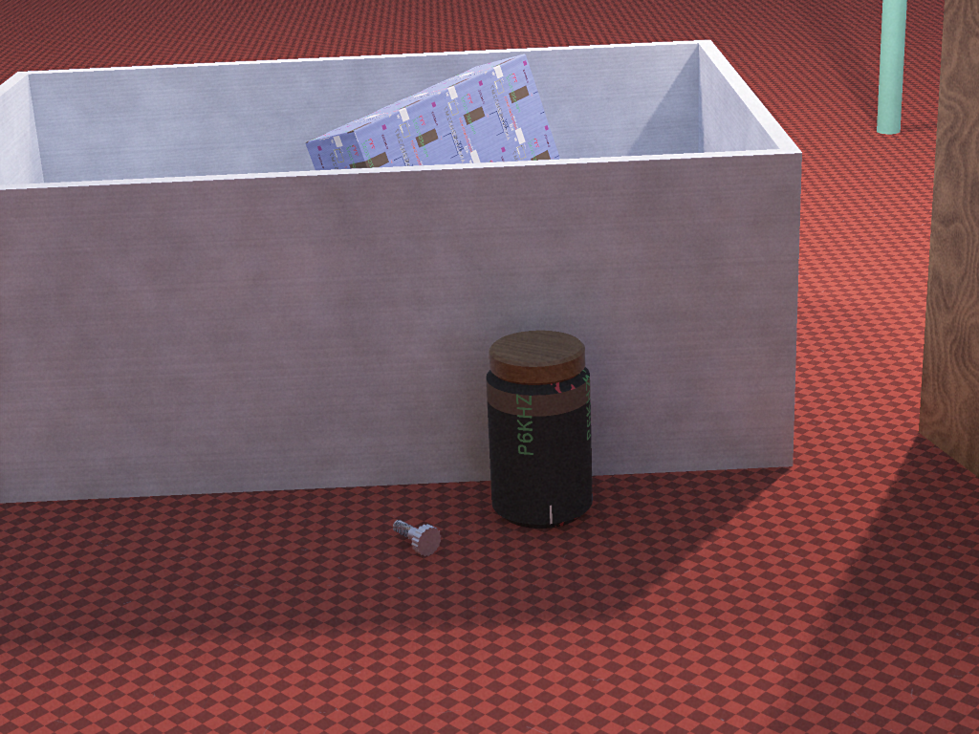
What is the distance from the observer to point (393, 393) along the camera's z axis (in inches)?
42.60

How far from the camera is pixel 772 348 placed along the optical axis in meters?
1.075

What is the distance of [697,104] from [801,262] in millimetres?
205

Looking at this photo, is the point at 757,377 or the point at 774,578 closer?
the point at 774,578

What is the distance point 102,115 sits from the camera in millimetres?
1401

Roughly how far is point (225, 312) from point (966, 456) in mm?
506

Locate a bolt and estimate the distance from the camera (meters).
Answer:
[420,537], 1.000 meters

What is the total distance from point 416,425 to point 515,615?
7.76 inches

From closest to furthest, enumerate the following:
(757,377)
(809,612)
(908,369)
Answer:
(809,612) < (757,377) < (908,369)

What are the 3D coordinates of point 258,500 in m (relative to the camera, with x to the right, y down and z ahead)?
(-0.156, 0.090, 1.094)

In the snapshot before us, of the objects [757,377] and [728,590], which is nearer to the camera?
[728,590]

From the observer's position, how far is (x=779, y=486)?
3.540 feet

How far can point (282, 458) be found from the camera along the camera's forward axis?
1.098m

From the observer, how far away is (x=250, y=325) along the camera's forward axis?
41.83 inches

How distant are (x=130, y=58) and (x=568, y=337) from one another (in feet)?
5.920

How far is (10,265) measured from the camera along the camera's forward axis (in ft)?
3.426

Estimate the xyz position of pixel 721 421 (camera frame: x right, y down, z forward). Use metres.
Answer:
(0.157, 0.037, 1.094)

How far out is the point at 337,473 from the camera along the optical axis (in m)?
1.103
